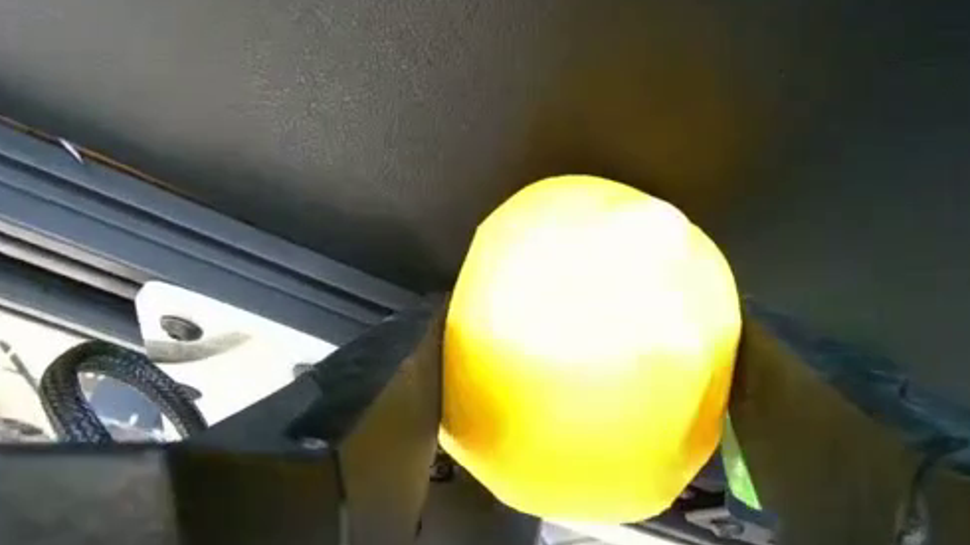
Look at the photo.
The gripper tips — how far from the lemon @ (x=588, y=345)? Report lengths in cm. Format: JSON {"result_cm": 2.2}
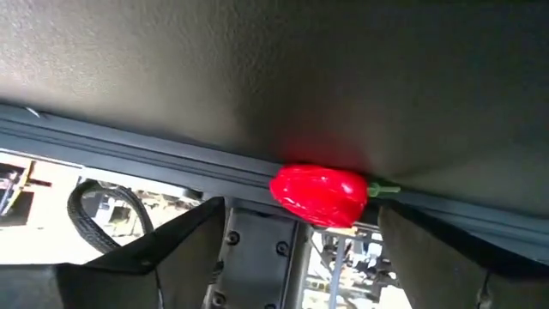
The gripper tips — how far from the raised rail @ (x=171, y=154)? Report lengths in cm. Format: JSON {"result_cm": 7.1}
